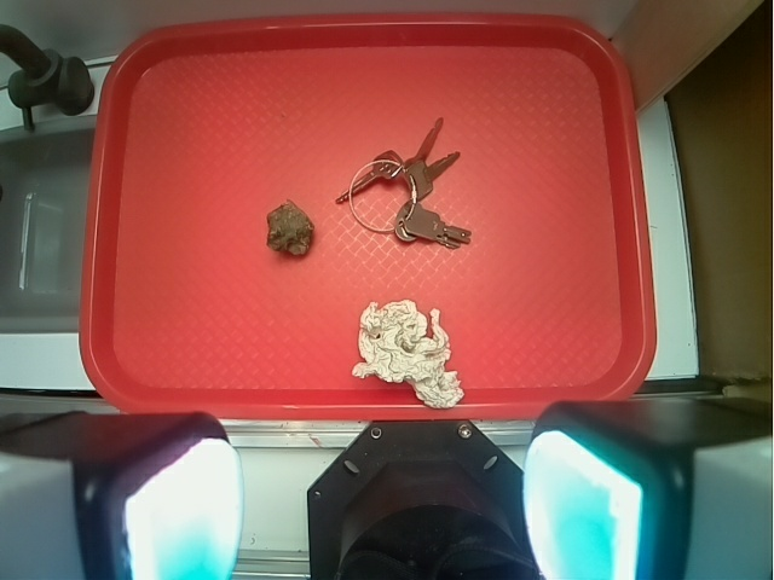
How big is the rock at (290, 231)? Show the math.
Real size ≈ 3.7 cm
Edge pixels: (290, 201), (290, 254)
Apparent size = 254 - 201 = 53 px
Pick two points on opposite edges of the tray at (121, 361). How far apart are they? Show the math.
Real size ≈ 41.4 cm
Edge pixels: (88, 218), (645, 218)
Apparent size = 645 - 88 = 557 px
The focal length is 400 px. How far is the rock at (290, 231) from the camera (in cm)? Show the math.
Depth = focal length × real size / apparent size = 400 × 3.7 / 53 = 27.9 cm
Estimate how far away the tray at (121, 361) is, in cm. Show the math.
Depth = focal length × real size / apparent size = 400 × 41.4 / 557 = 29.7 cm
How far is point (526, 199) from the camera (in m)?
0.295
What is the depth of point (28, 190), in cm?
31.0
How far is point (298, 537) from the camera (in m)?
0.277
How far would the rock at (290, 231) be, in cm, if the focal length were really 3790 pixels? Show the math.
Depth = focal length × real size / apparent size = 3790 × 3.7 / 53 = 264.6 cm
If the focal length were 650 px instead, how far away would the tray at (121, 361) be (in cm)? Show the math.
Depth = focal length × real size / apparent size = 650 × 41.4 / 557 = 48.3 cm
